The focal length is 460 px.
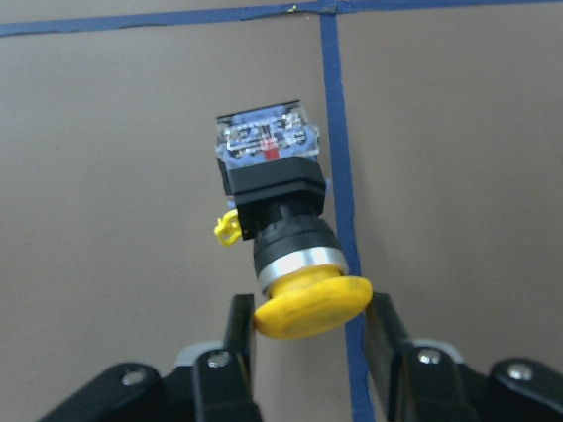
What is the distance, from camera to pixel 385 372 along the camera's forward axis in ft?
0.442

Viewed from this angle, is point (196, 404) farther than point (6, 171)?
No

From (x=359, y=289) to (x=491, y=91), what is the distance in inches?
6.88

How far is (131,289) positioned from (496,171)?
0.633 feet

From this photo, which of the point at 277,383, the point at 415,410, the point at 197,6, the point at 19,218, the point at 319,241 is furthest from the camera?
the point at 197,6

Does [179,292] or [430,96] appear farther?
[430,96]

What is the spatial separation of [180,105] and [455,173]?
152 millimetres

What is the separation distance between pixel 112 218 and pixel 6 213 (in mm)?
57

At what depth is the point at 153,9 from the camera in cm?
28.5

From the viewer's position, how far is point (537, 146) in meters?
0.243

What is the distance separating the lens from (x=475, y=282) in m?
0.218

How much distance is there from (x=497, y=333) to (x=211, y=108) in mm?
183

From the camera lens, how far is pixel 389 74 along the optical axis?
25.9 cm

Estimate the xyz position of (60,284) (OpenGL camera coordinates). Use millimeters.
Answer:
(-109, -37, -228)

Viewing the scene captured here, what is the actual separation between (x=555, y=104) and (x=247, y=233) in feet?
0.641

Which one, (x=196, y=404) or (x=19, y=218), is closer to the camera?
(x=196, y=404)

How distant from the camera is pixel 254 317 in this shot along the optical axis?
14.1cm

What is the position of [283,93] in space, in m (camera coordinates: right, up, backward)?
(0.001, 0.066, -0.259)

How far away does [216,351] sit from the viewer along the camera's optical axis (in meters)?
0.119

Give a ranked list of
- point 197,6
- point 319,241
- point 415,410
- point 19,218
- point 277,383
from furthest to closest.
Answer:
1. point 197,6
2. point 19,218
3. point 277,383
4. point 319,241
5. point 415,410

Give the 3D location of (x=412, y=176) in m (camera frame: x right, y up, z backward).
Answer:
(0.067, 0.018, -0.238)

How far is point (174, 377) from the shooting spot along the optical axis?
4.23 inches

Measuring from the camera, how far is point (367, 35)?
0.269 metres
